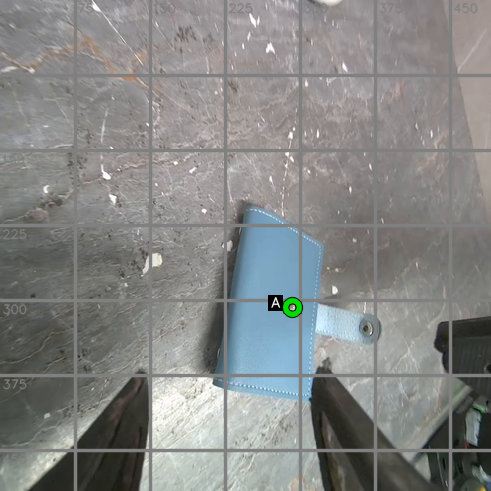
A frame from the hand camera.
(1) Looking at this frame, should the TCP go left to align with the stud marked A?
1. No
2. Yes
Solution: 1
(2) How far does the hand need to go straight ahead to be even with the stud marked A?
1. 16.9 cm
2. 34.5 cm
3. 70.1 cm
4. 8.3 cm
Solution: 4
